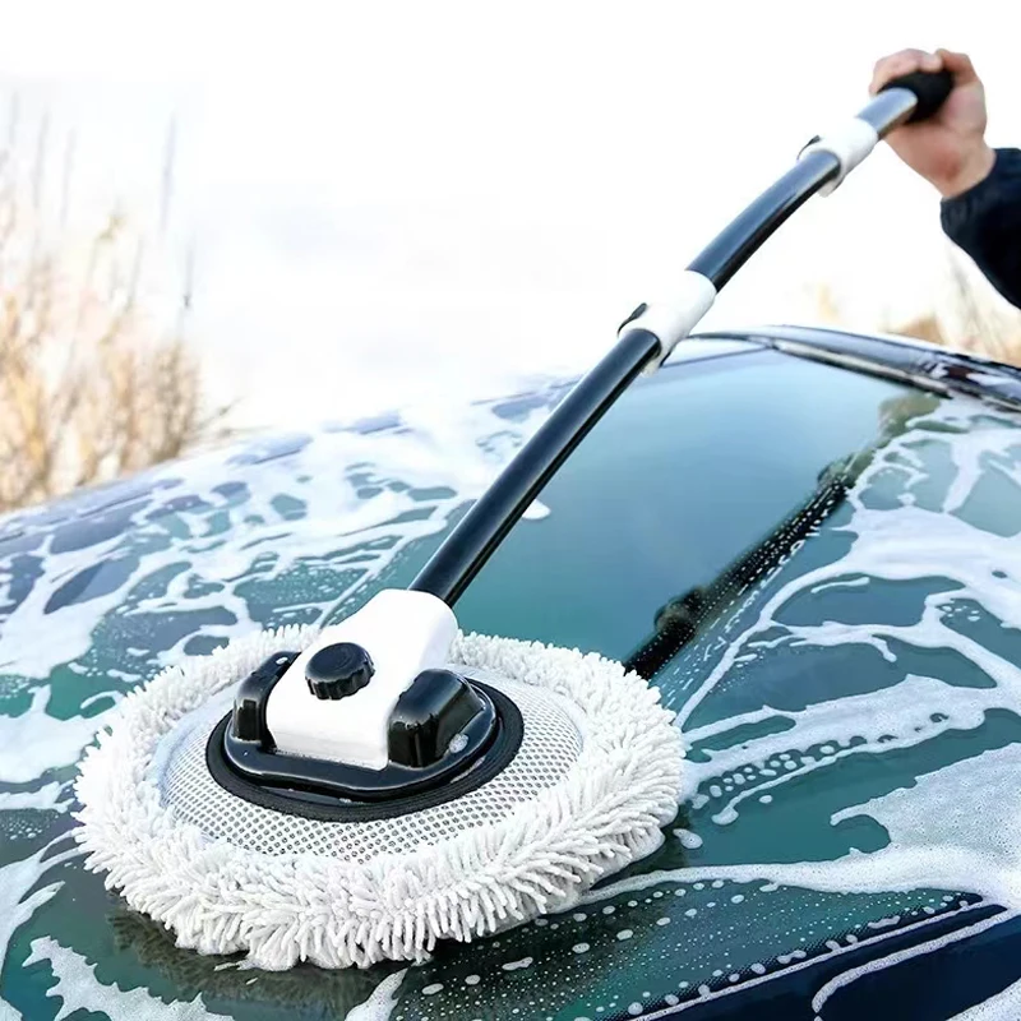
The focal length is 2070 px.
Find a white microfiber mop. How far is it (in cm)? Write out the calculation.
Position in the image: (421, 717)
Opposite edges: (204, 947), (951, 79)
Size in the image = √((951 − 204)² + (947 − 79)²) = 1145 px
Physical size ≈ 62.6 cm
Depth = focal length × physical size / size in the image = 2070 × 62.6 / 1145 = 113.2 cm
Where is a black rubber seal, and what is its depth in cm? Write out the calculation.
Position in the image: (374, 809)
Opposite edges: (223, 789), (517, 751)
Size in the image = √((517 − 223)² + (789 − 751)²) = 296 px
Physical size ≈ 16.1 cm
Depth = focal length × physical size / size in the image = 2070 × 16.1 / 296 = 112.6 cm
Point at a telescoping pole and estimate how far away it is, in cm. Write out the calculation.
Position in the image: (668, 328)
Opposite edges: (415, 588), (920, 72)
Size in the image = √((920 − 415)² + (588 − 72)²) = 722 px
Physical size ≈ 48.0 cm
Depth = focal length × physical size / size in the image = 2070 × 48.0 / 722 = 137.6 cm
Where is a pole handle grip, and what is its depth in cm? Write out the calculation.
Position in the image: (924, 91)
Opposite edges: (881, 91), (952, 89)
Size in the image = √((952 − 881)² + (91 − 89)²) = 71 px
Physical size ≈ 6.3 cm
Depth = focal length × physical size / size in the image = 2070 × 6.3 / 71 = 183.7 cm
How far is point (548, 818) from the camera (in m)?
1.104
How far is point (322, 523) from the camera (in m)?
1.570
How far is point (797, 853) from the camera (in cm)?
114.5
